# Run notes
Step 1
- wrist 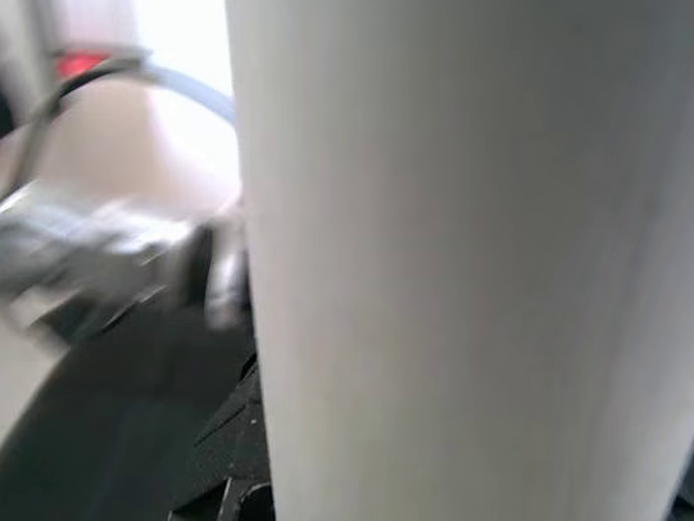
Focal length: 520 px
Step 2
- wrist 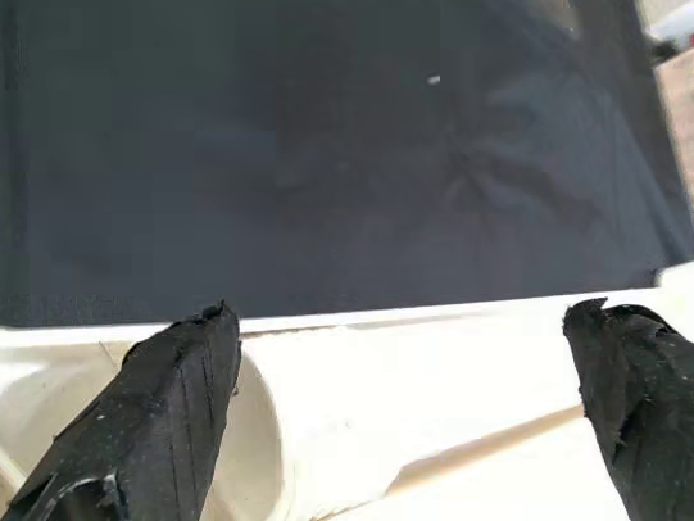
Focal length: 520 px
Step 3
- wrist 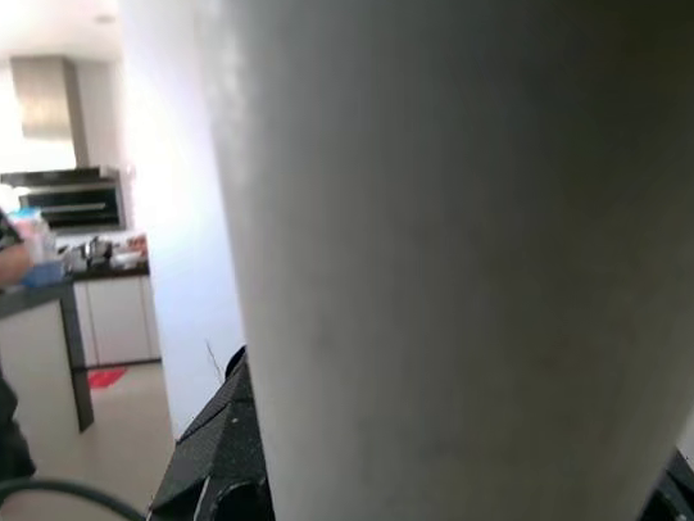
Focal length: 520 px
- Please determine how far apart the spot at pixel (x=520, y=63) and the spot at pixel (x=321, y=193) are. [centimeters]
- 1.9 centimetres or so.
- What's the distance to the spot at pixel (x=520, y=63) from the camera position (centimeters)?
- Maybe 3.8 centimetres.
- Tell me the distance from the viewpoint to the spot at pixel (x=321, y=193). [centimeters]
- 4.6 centimetres from the camera.
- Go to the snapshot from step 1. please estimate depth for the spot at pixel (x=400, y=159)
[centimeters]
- Somewhere near 4.4 centimetres.
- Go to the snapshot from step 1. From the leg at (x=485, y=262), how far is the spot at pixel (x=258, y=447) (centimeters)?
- It comes to 4.0 centimetres.
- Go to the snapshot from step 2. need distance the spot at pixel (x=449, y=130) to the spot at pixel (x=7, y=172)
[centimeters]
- Roughly 19.7 centimetres.
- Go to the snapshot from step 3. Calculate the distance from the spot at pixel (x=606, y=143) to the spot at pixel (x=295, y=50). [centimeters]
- Roughly 2.6 centimetres in a straight line.
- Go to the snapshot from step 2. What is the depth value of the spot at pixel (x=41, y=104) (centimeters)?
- Looks like 14.8 centimetres.
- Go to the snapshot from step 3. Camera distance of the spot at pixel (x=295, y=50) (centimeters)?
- Somewhere near 4.2 centimetres.
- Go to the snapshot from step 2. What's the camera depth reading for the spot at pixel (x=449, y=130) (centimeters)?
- Its depth is about 26.9 centimetres.
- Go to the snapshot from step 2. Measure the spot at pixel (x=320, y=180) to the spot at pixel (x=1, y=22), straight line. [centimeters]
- Looks like 10.8 centimetres.
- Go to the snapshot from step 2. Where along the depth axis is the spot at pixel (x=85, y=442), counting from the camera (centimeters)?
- The depth is 6.3 centimetres.
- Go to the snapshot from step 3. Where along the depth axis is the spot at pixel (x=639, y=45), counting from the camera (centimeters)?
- The spot at pixel (x=639, y=45) sits about 3.8 centimetres away.
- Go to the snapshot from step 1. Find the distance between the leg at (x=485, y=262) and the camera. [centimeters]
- Maybe 4.5 centimetres.
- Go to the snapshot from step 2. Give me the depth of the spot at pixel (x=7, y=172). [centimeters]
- About 13.9 centimetres from the camera.
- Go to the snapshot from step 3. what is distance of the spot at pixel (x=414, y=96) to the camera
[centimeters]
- The spot at pixel (x=414, y=96) sits about 4.0 centimetres away.
